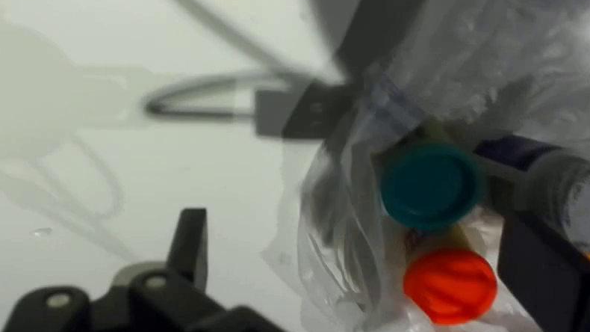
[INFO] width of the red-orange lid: 2 inches
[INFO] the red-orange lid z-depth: 12 inches
